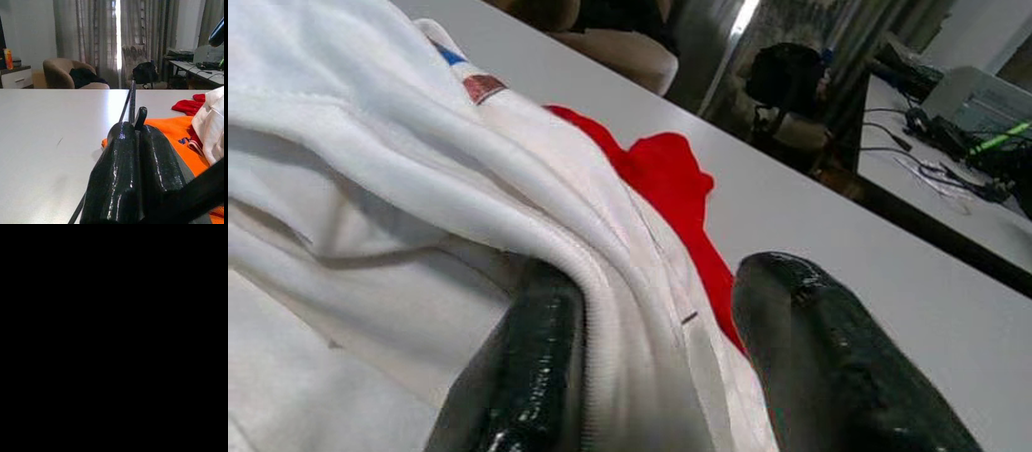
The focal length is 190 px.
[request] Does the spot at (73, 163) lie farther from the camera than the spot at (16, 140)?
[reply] No.
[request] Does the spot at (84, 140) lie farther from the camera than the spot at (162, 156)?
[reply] Yes.
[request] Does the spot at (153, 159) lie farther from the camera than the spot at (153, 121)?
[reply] No.
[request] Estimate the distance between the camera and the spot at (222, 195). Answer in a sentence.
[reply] It's roughly 6.3 centimeters from the lens.
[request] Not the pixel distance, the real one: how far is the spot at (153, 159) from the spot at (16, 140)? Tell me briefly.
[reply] Close to 35.3 centimeters.
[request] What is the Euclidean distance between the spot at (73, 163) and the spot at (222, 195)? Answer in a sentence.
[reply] I get 25.4 centimeters.
